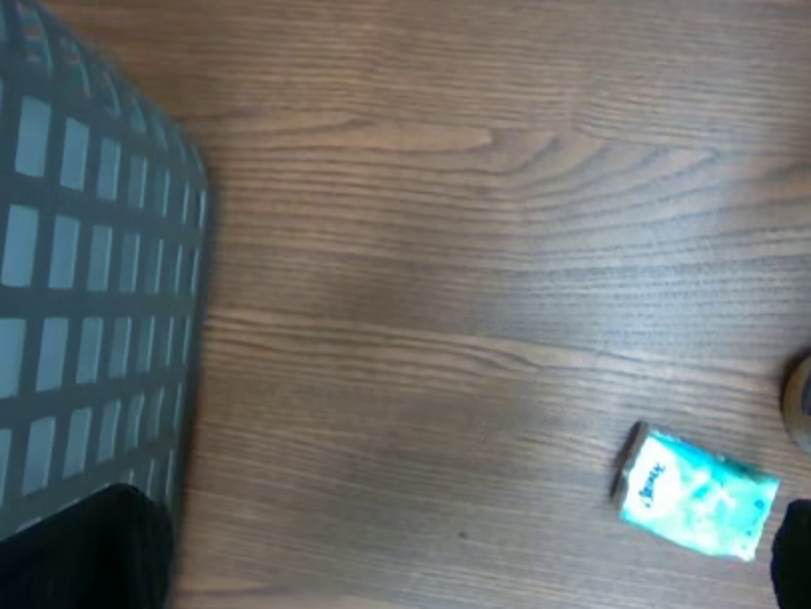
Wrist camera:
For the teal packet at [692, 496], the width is 5 cm.
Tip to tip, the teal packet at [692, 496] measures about 8 cm.
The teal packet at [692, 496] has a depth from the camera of 34 cm.
